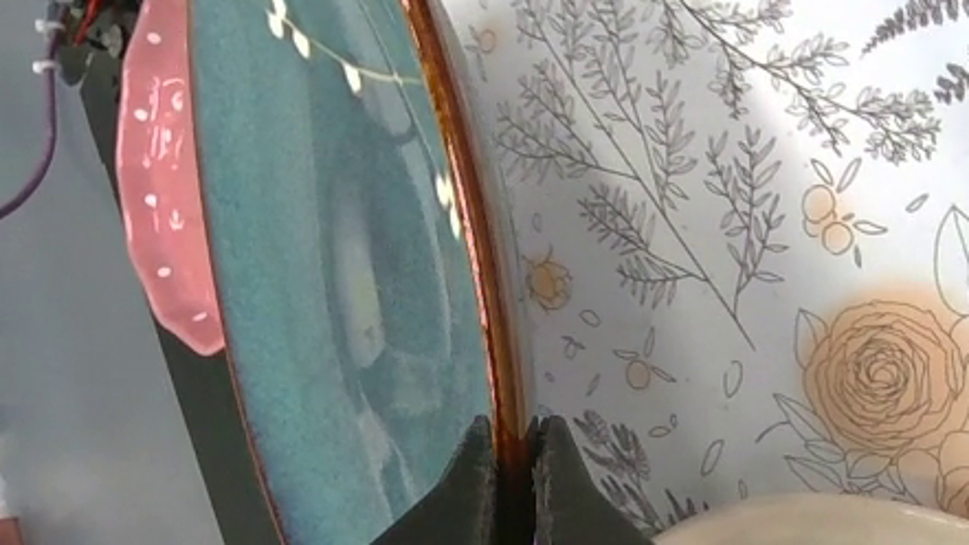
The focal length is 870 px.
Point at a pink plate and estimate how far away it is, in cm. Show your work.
Position in the image: (159, 179)
Edge pixels: (144, 0), (178, 336)
Size in the image = √((178 − 144)² + (336 − 0)²) = 338 px
Actual size ≈ 17.4 cm
Distance = focal length × actual size ÷ size in the image = 870 × 17.4 ÷ 338 = 44.8 cm
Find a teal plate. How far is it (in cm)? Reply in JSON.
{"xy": [354, 223], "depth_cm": 21.5}
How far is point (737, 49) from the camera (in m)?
0.240
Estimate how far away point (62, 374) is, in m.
0.637
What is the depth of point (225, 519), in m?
0.467
